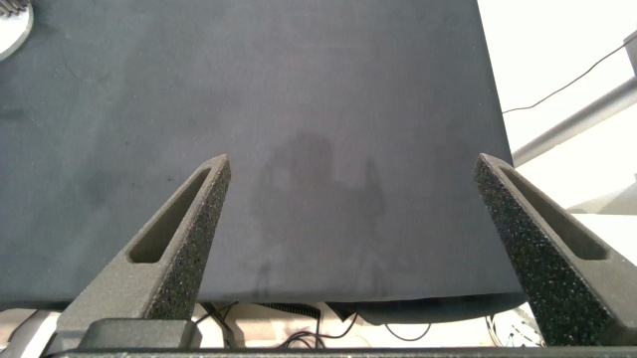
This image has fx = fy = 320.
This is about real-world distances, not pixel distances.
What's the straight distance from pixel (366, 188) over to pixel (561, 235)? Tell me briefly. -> Straight-line distance, pixel (366, 188) to pixel (561, 235): 0.244m.
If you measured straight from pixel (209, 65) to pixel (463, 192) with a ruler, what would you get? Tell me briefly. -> A string stretched from pixel (209, 65) to pixel (463, 192) would measure 0.310m.
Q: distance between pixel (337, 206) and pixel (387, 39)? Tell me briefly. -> The Euclidean distance from pixel (337, 206) to pixel (387, 39) measures 0.222m.
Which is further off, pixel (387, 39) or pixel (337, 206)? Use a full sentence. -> Between pixel (387, 39) and pixel (337, 206), the greater distance from the camera belongs to pixel (387, 39).
